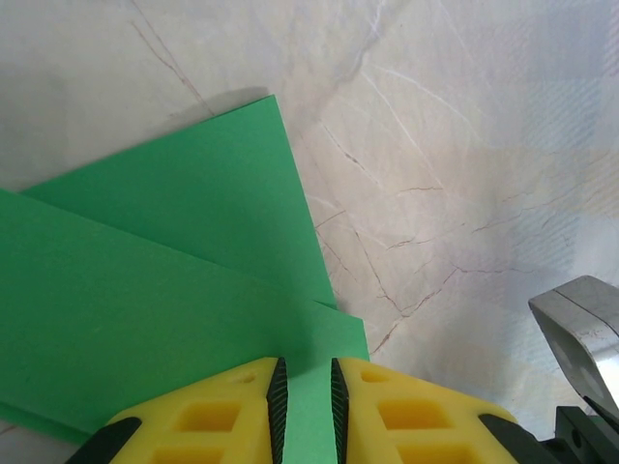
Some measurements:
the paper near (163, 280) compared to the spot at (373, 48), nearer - the paper near (163, 280)
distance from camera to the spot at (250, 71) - 7.5cm
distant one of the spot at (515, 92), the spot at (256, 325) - the spot at (515, 92)
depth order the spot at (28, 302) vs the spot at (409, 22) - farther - the spot at (409, 22)
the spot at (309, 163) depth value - 9.0cm
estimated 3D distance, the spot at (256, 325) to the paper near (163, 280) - 2.4cm
